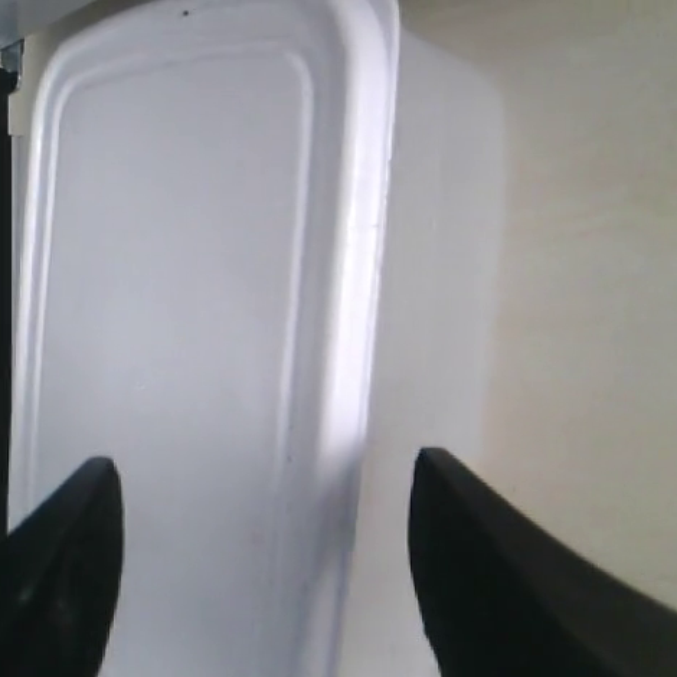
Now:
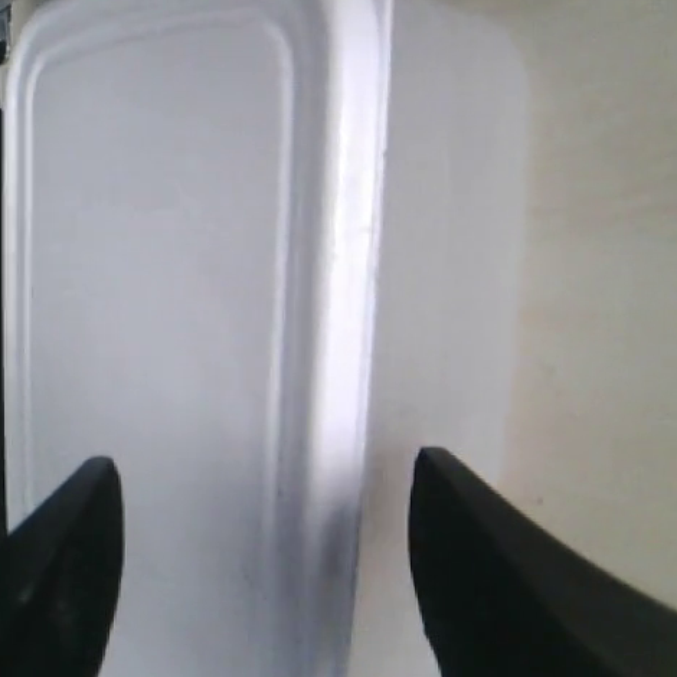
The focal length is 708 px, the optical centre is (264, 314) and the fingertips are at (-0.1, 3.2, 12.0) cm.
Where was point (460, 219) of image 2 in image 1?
[445, 234]
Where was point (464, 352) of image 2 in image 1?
[448, 352]
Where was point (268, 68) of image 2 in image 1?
[289, 92]
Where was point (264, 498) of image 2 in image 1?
[271, 484]
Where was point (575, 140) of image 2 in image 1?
[543, 167]
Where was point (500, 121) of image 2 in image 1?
[481, 149]
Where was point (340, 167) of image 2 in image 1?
[354, 170]
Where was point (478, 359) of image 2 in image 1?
[461, 359]
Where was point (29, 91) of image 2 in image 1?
[56, 111]
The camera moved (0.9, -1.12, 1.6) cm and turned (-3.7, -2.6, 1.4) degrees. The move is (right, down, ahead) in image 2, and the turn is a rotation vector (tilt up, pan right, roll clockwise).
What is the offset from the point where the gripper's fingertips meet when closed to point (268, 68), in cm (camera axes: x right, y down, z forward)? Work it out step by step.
Match in image 1: (289, 92)
Lens distortion: small
Corrected for the turn = (289, 92) rotated by (3.7, 2.6, -1.4) degrees = (316, 39)
Shift in x = 316 - 268 = 48 px
Pixels from centre = 316 - 264 = 52 px
Depth = (focal length · move right - pixels from centre · move ahead) / shift = (708 · 0.9 - 52 · 1.6) / 48 = (637.2 - 83.2) / 48 = 554 / 48 = 11.5 cm
Right of the camera = (x - centre x) · depth / focal length = (268 - 264) · 11.5 / 708 = 0.1 cm
Down from the camera = (y - centre y) · depth / focal length = (68 - 314) · 11.5 / 708 = -4.0 cm
From the fingertips = (right, down, depth) - fingertips = (0.1, -4.0, 11.5) - (-0.1, 3.2, 12.0) = (0.2, -7.2, -0.5) cm
Between the fingers? no
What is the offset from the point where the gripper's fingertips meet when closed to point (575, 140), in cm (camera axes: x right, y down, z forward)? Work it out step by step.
Match in image 1: (543, 167)
Lens distortion: small
Corrected for the turn = (543, 167) rotated by (3.7, 2.6, -1.4) degrees = (581, 108)
Shift in y = 108 - 140 = -32 px
Pixels from centre = 108 - 314 = -206 px
Depth = (focal length · move down - pixels from centre · move ahead) / shift = (708 · (-1.12) - (-206) · 1.6) / (-32) = (-792.96 - (-329.6)) / (-32) = -463.36 / (-32) = 14.5 cm
Right of the camera = (x - centre x) · depth / focal length = (575 - 264) · 14.5 / 708 = 6.4 cm
Down from the camera = (y - centre y) · depth / focal length = (140 - 314) · 14.5 / 708 = -3.6 cm
From the fingertips = (right, down, depth) - fingertips = (6.4, -3.6, 14.5) - (-0.1, 3.2, 12.0) = (6.5, -6.8, 2.5) cm
Between the fingers? no
